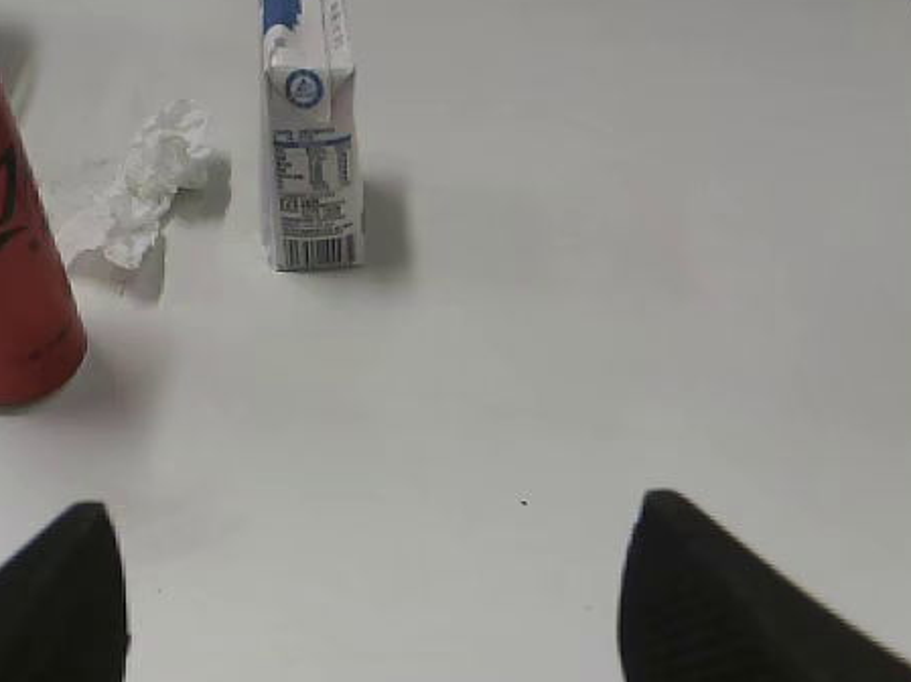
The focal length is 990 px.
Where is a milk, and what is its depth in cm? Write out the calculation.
Position in the image: (311, 183)
Edges: (263, 123), (354, 120)
Apparent size = √((354 − 263)² + (123 − 120)²) = 91 px
Actual size ≈ 3.4 cm
Depth = focal length × actual size / apparent size = 990 × 3.4 / 91 = 37.0 cm
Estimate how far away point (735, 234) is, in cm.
45.3
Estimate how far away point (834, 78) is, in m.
0.53
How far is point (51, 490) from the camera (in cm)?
36.0
